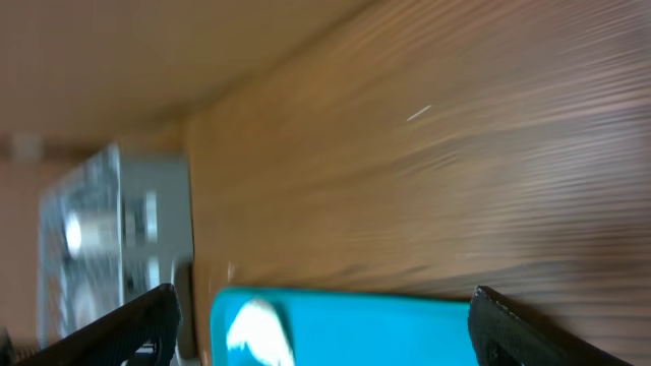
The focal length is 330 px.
[request] Which one is more distant from the lens: the spot at (x=157, y=25) or the spot at (x=247, y=149)?
[reply] spot at (x=247, y=149)
[request] Which one is more distant from the lens: the spot at (x=457, y=93) or the spot at (x=366, y=209)?
[reply] spot at (x=366, y=209)
[request] Which one is more distant from the lens: the spot at (x=255, y=254) or the spot at (x=448, y=235)?
[reply] spot at (x=255, y=254)
[request] The spot at (x=27, y=154) closer than 400 millimetres to the lens? Yes or no?
[reply] No
